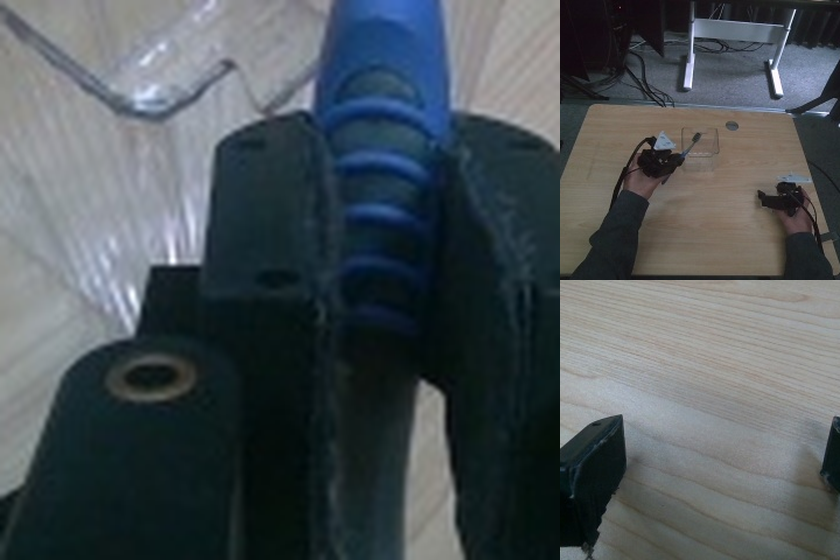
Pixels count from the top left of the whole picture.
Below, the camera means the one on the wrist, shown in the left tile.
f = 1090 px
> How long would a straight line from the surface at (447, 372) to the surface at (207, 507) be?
Approx. 3.7 centimetres
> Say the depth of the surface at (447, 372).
Approx. 9.5 centimetres
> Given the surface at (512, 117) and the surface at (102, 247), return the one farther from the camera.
The surface at (512, 117)
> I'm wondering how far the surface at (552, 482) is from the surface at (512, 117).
Approx. 19.7 centimetres
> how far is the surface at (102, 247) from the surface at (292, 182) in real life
Approx. 10.9 centimetres
